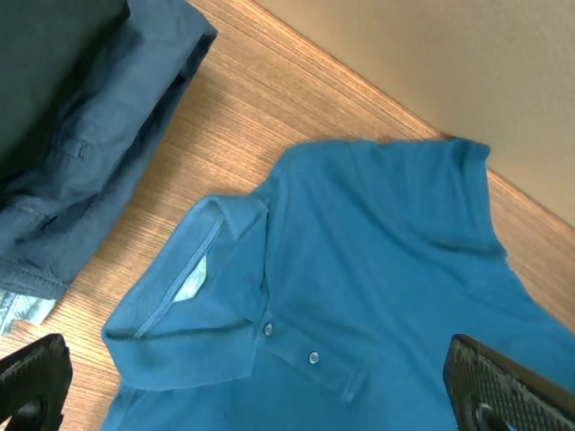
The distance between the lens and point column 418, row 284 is 461 millimetres.
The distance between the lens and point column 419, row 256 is 463 millimetres.
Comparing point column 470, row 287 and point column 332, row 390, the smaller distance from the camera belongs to point column 332, row 390.
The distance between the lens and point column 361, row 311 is 428 millimetres.
